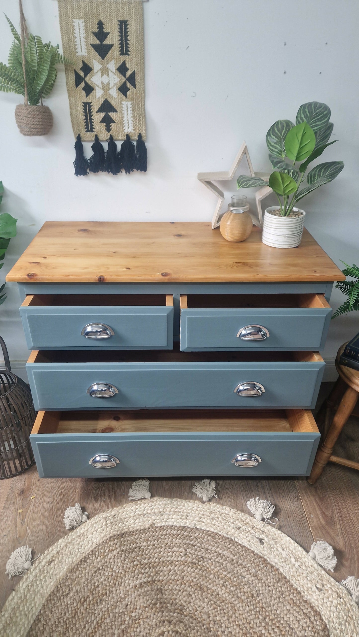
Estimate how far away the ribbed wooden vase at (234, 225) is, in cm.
133.4
